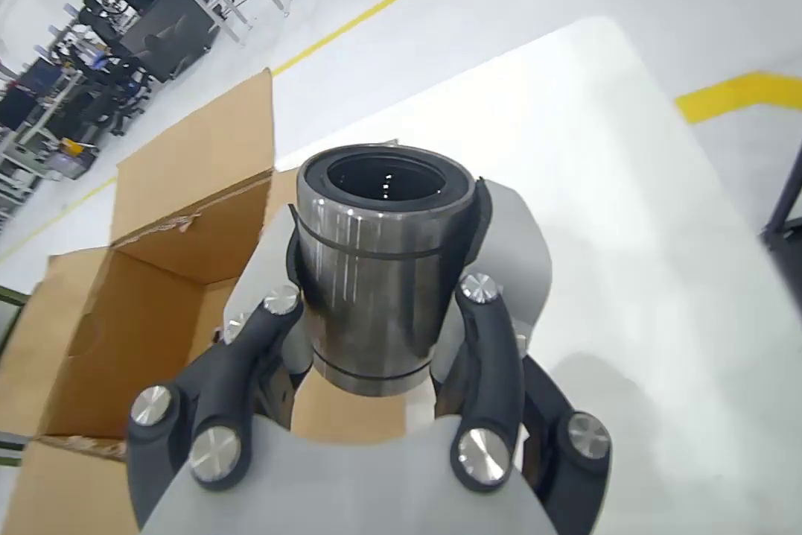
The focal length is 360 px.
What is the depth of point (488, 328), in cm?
7.5
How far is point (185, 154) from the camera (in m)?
0.410
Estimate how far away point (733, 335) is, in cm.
22.3
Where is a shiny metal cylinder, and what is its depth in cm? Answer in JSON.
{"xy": [383, 216], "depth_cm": 8.5}
